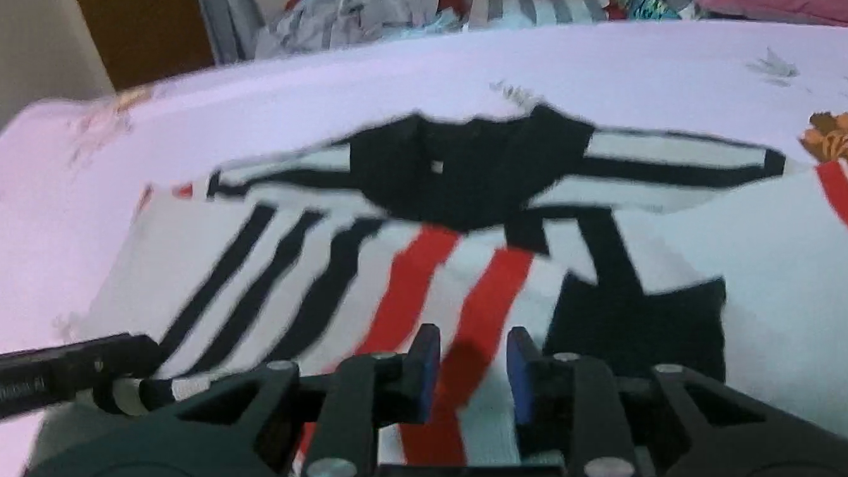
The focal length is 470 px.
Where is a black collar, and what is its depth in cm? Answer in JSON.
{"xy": [456, 176], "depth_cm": 27.6}
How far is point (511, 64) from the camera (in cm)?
38.2
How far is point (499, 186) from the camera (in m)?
0.26
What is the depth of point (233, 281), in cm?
23.2
